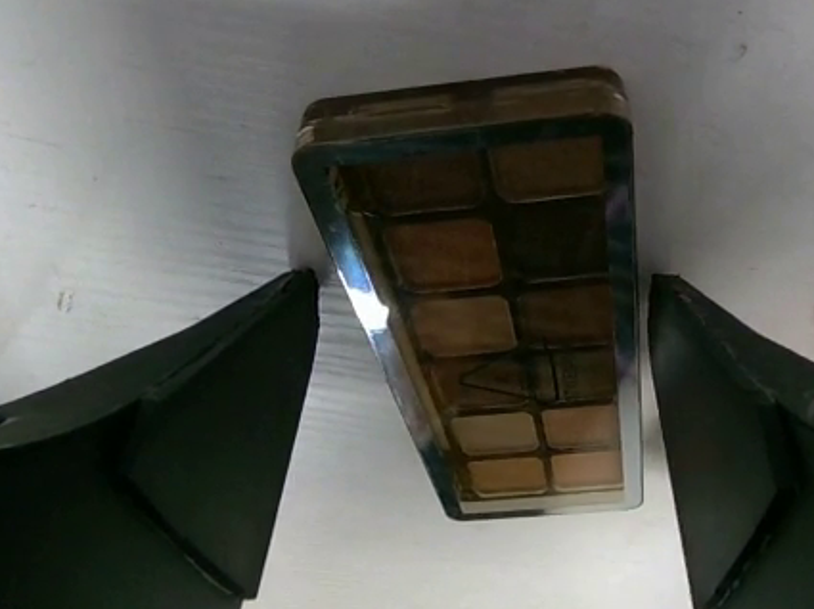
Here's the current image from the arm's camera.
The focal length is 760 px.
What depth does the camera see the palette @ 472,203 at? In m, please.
approximately 0.121 m
